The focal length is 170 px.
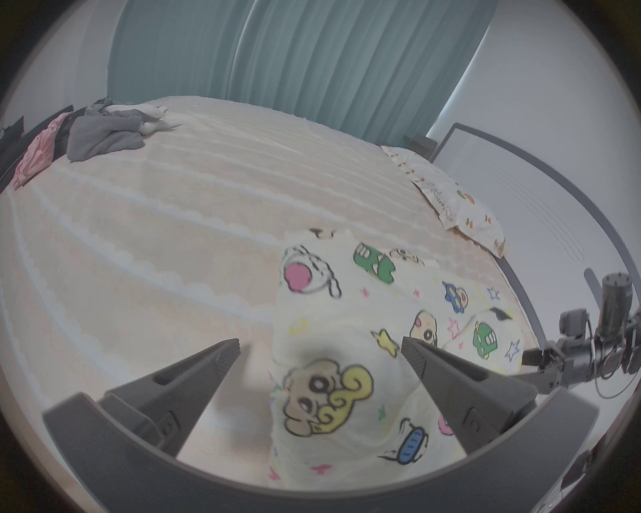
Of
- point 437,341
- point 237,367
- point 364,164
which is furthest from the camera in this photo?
point 364,164

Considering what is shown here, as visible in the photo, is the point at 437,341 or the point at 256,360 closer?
the point at 256,360

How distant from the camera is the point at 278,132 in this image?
47.8 centimetres

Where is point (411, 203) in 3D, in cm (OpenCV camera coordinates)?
(24.9, -14.3, 42.4)

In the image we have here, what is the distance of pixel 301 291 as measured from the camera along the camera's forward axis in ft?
0.381

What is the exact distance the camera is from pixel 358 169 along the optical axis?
45.3cm

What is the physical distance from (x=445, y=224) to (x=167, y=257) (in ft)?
1.895

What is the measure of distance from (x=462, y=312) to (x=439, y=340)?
0.069 meters

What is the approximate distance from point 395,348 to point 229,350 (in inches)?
4.01

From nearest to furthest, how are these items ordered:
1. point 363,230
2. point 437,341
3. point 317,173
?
1. point 437,341
2. point 363,230
3. point 317,173

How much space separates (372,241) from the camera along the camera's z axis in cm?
23.6

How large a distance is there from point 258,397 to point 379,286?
12.0 cm

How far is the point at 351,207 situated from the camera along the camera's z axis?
0.914 ft

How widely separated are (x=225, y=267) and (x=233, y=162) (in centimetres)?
21.7

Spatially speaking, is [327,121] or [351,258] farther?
[327,121]

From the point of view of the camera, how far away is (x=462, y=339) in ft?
0.428

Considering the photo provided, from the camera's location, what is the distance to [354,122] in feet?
3.782

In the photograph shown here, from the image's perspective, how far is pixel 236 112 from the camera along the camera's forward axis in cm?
57.1

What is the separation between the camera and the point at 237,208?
0.187 metres

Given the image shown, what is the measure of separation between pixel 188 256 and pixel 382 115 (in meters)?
1.646

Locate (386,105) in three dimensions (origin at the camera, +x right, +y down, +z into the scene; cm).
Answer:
(53.6, -120.8, 104.7)

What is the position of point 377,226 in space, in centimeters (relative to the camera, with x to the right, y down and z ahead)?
(9.3, -4.8, 26.8)
